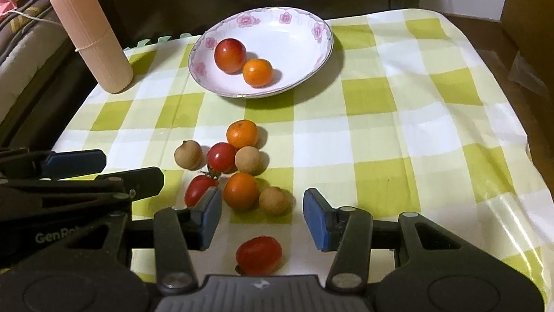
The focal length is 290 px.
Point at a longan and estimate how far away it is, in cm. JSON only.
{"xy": [275, 200], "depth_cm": 23.6}
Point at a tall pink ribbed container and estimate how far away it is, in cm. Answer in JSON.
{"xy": [92, 32], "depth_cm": 32.4}
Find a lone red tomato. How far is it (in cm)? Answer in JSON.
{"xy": [258, 254], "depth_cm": 20.3}
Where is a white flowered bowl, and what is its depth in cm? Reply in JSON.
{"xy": [286, 17], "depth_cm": 40.2}
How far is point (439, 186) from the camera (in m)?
0.223
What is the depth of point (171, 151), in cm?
31.5
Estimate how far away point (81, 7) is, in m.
0.295
